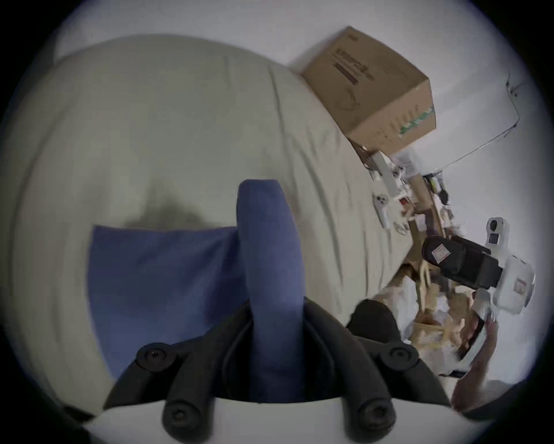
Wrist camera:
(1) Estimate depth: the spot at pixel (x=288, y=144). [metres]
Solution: Roughly 0.324 metres from the viewpoint.
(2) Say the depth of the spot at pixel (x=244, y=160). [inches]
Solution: Around 9.4 inches.
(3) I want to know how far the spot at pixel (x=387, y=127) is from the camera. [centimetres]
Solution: It's 58.2 centimetres away.
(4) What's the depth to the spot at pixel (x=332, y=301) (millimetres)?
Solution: 251 millimetres.
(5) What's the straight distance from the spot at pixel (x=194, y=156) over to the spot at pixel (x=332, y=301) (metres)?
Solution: Close to 0.310 metres.
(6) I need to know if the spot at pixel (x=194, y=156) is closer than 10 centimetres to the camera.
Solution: nope
